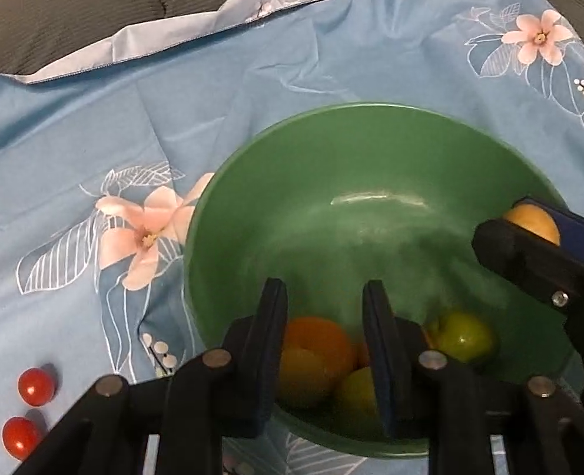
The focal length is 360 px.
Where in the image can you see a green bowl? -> (357,193)
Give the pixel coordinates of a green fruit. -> (465,334)
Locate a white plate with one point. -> I don't see a white plate.
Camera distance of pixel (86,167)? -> 31 centimeters
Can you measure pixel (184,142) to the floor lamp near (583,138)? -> I can't find the floor lamp in this picture.
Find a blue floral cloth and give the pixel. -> (92,110)
